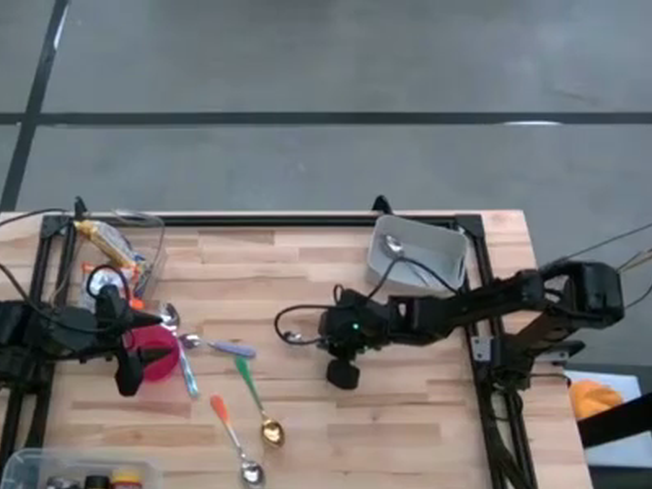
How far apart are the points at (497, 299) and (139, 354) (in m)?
0.532
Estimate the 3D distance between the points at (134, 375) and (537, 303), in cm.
56.9
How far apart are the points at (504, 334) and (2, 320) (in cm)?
81.1
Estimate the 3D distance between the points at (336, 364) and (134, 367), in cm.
37.1
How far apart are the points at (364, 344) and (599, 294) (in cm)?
37.2
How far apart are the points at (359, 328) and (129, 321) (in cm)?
37.3
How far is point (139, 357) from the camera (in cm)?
78.6
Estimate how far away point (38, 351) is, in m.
0.755
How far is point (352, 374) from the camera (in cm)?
95.4
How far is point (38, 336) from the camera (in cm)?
72.2
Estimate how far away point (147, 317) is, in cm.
87.2
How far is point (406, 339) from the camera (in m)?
0.841
